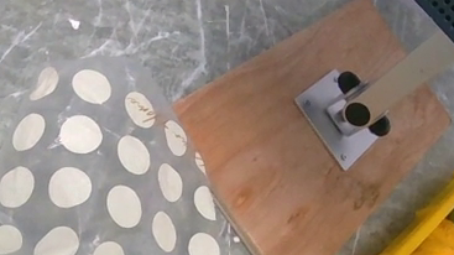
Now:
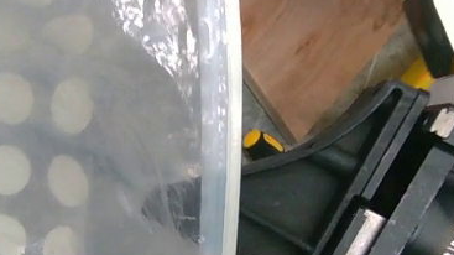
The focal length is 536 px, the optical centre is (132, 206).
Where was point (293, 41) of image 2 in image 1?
[285, 212]
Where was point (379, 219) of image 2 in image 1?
out of view
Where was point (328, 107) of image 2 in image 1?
out of view
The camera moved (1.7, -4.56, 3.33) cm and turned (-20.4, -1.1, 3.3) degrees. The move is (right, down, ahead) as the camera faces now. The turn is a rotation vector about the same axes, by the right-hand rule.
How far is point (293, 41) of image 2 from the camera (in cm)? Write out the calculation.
In image 1: (285, 212)
Lens distortion: small
With the camera's turn undone = (285, 212) rotated by (20.4, 1.1, -3.3) degrees = (301, 3)
Disparity in y = 3 - 41 = -38 px
Pixels from centre = 3 - 206 = -203 px
Depth = (focal length * move down - pixels from centre * move ahead) / disparity = (536 * (-4.56) - (-203) * 3.33) / (-38) = (-2444.16 - (-675.99)) / (-38) = -1768.17 / (-38) = 46.5 cm
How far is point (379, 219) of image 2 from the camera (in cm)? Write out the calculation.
In image 1: out of view, so can't triangulate
Depth by eye ~ 21.0 cm
